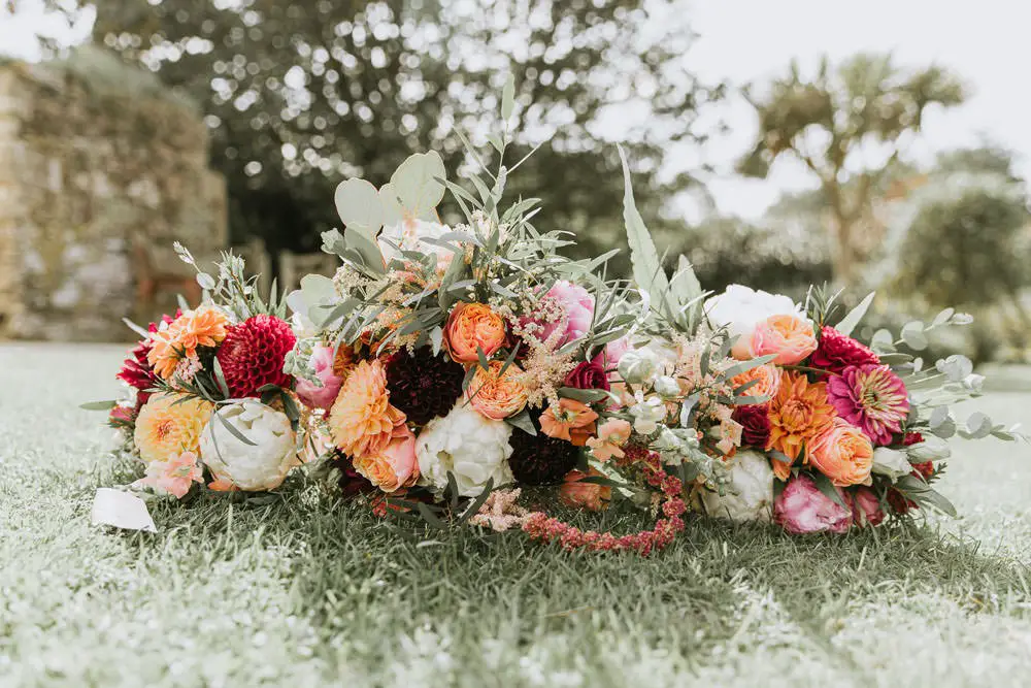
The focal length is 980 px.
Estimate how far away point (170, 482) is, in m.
0.911
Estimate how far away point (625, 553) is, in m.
0.826
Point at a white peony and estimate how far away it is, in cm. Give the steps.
Pixel: (746, 308)
Edges: (705, 312), (800, 307)
Size in pixels = √((800 − 705)² + (312 − 307)²) = 95 px
Physical size ≈ 9.1 cm
Depth = focal length × physical size / size in pixels = 980 × 9.1 / 95 = 93.9 cm
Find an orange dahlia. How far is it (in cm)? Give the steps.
Pixel: (797, 418)
Edges: (777, 477), (808, 381)
Size in pixels = √((808 − 777)² + (477 − 381)²) = 101 px
Physical size ≈ 9.5 cm
Depth = focal length × physical size / size in pixels = 980 × 9.5 / 101 = 92.2 cm
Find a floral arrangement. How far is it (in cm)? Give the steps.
Pixel: (538, 379)
Edges: (136, 348), (1015, 434)
Size in pixels = √((1015 − 136)² + (434 − 348)²) = 883 px
Physical size ≈ 80.2 cm
Depth = focal length × physical size / size in pixels = 980 × 80.2 / 883 = 89.0 cm
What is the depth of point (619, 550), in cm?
84.1
